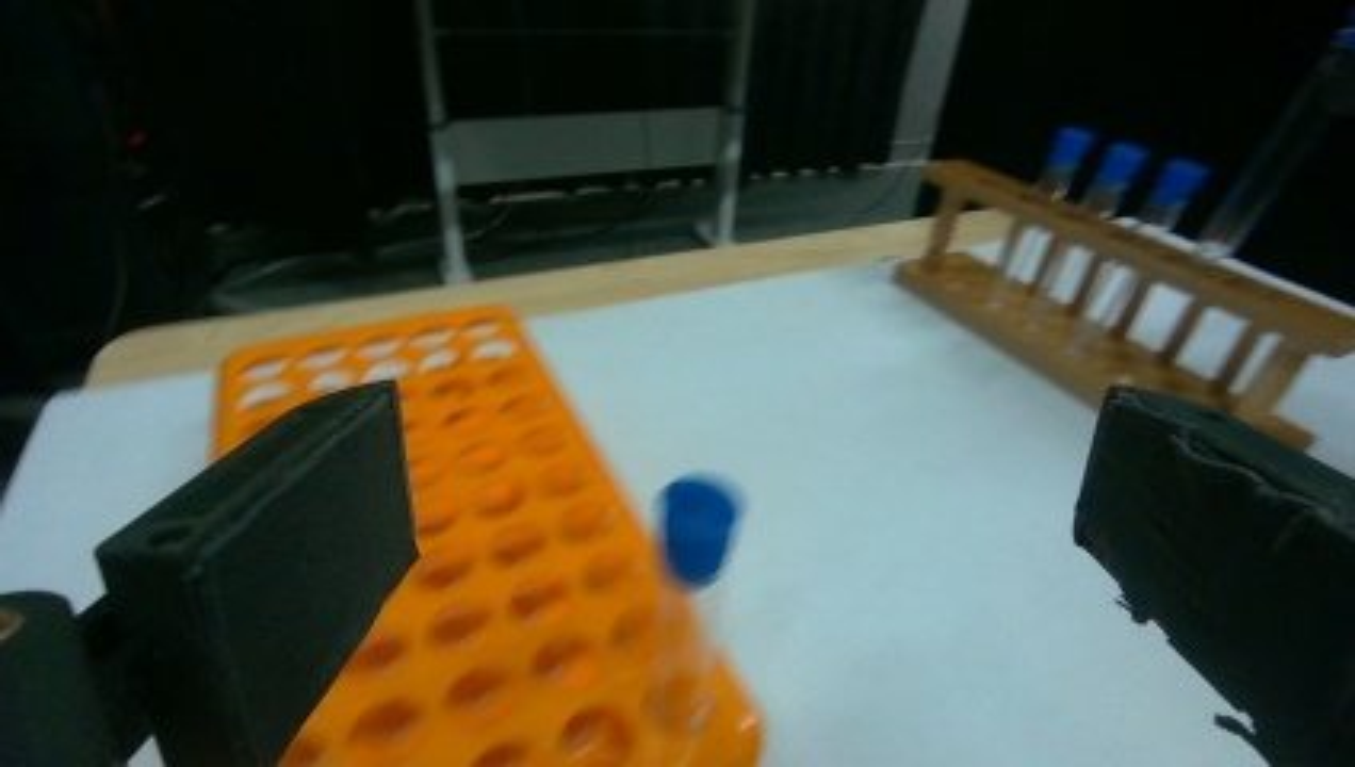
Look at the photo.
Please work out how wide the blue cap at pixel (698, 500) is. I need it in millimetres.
I'd say 12 mm.
